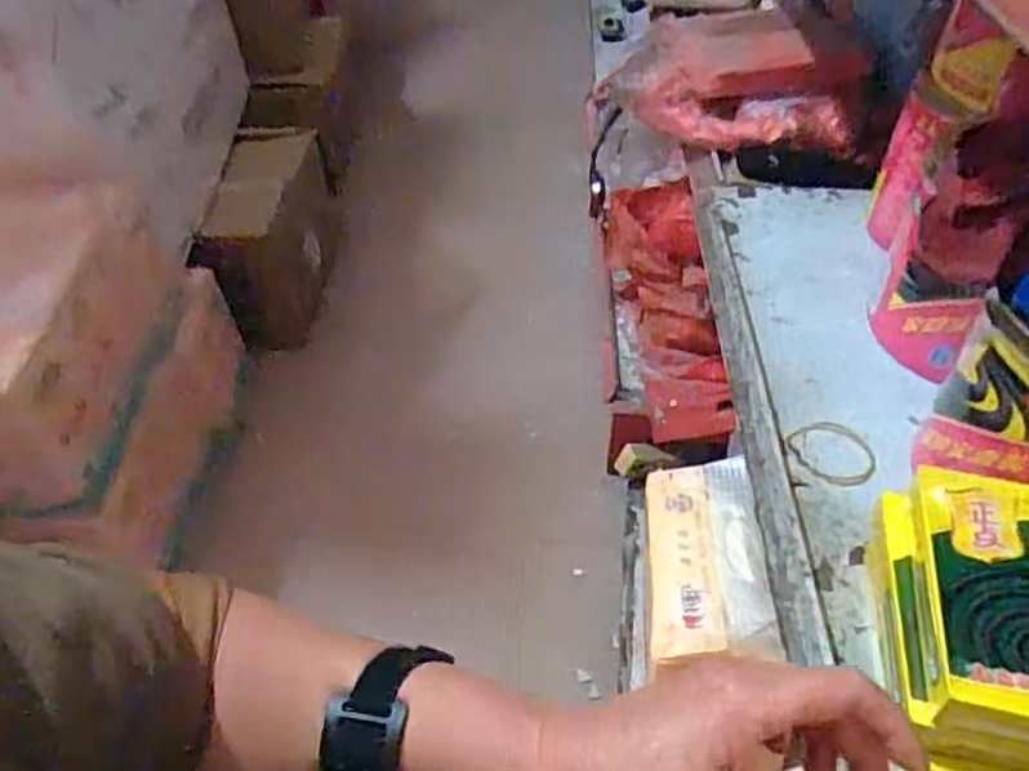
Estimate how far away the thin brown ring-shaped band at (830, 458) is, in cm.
56.6
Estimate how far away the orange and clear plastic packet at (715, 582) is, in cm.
67.8
